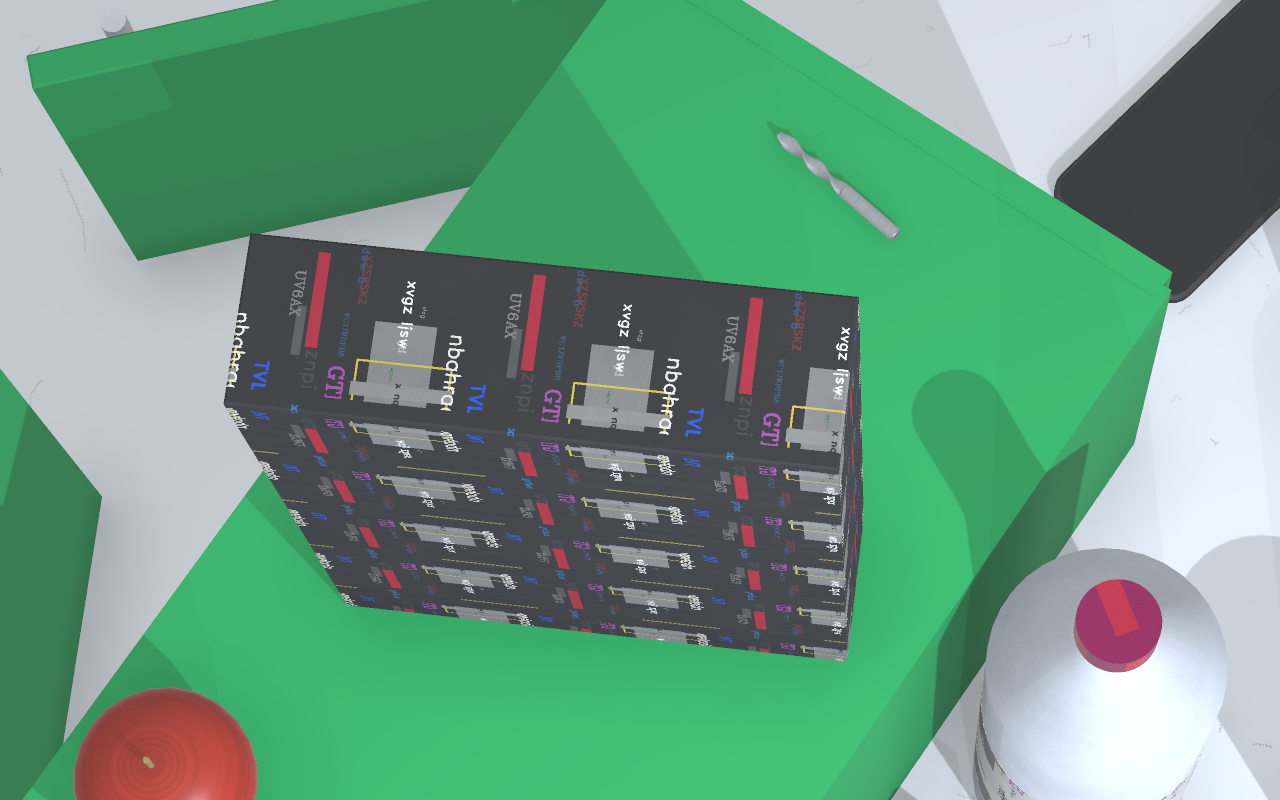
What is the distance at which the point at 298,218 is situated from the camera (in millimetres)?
1770

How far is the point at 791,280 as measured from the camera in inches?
59.80

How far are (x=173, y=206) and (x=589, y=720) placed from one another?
361mm

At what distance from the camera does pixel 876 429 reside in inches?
59.14

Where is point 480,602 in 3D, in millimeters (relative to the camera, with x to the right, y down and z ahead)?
(-58, 73, 1459)

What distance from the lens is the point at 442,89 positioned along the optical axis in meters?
1.654

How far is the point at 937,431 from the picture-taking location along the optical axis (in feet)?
4.923

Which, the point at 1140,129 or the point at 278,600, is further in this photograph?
the point at 1140,129

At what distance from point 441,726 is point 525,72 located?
1.015 feet

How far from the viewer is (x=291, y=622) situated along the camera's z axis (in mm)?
1496

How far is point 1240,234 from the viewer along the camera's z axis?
1746 millimetres

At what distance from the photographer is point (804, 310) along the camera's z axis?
1212 millimetres

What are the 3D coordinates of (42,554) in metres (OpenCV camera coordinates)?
(-0.245, 0.063, 1.651)

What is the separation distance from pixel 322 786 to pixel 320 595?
0.072 m

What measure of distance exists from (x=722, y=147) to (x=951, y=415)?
0.136 m

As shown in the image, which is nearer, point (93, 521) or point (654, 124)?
point (654, 124)

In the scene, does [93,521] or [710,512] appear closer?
[710,512]
